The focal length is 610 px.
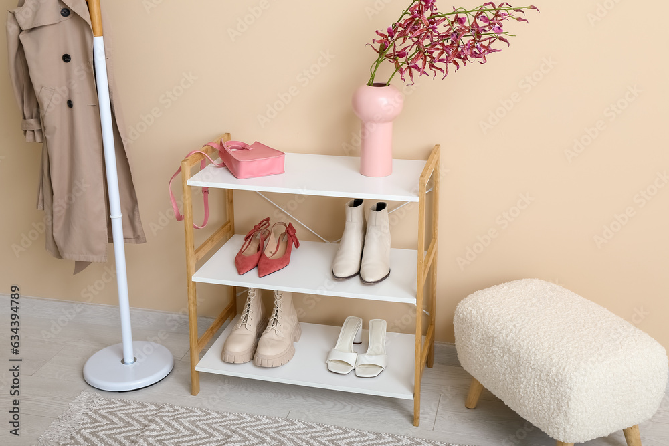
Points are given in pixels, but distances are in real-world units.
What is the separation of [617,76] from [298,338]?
4.47 ft

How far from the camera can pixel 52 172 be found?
207cm

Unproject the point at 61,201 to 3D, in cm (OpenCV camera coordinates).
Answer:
(-94, -7, 211)

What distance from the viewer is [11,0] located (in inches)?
85.7

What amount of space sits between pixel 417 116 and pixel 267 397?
1.08 metres

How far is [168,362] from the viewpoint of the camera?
7.33 feet

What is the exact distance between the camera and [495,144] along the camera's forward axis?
2.01 metres

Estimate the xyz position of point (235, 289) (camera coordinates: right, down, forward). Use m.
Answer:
(-0.39, 0.26, 2.38)

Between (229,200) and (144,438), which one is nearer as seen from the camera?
(144,438)

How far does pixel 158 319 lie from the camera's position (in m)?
2.49

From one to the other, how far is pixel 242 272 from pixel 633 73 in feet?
4.49

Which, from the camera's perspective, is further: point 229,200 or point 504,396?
point 229,200

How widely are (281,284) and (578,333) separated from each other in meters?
0.89

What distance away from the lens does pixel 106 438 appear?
188 centimetres

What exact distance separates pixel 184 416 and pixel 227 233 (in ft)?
2.18

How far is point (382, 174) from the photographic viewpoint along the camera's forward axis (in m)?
1.90

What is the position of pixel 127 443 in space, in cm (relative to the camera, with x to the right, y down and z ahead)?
(-63, 67, 187)

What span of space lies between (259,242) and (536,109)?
1.01 metres

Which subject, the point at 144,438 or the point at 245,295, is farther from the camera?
the point at 245,295

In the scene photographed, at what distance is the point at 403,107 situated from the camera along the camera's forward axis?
6.66ft

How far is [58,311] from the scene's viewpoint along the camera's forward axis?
259 cm
